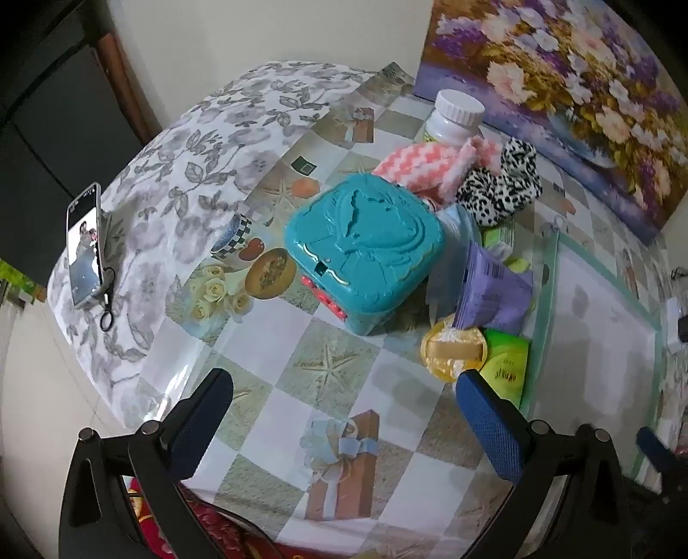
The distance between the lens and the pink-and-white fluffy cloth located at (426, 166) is 26 cm.
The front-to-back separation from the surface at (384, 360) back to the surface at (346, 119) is 14 cm.
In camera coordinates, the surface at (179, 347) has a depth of 27 cm.
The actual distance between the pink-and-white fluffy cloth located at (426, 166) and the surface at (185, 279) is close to 33 cm.
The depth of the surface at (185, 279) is 30 cm.
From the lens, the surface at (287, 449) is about 23 cm away.
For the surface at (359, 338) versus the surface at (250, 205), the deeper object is the surface at (250, 205).
